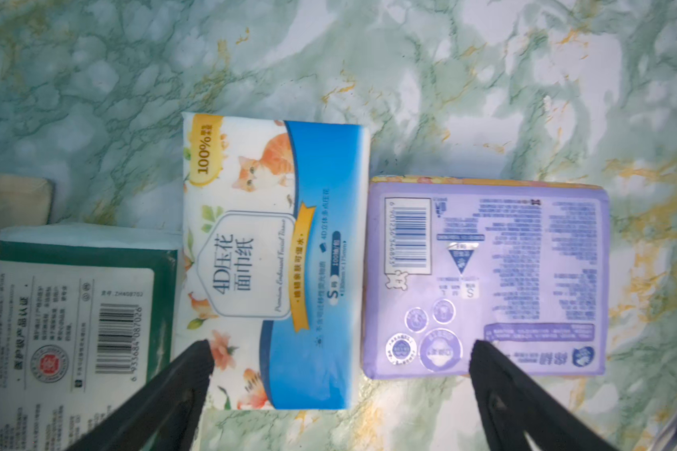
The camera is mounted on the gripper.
How much space is there between your fingertips and the lavender tissue pack at (487, 277)?
=> 9.2cm
Gripper pointing at the blue-and-white cat-print tissue pack at (275, 261) with under 1.5cm of offset from its axis?
=> no
Is the green-and-white plastic-wrapped tissue pack at (80, 319) further left than the gripper is?
=> yes
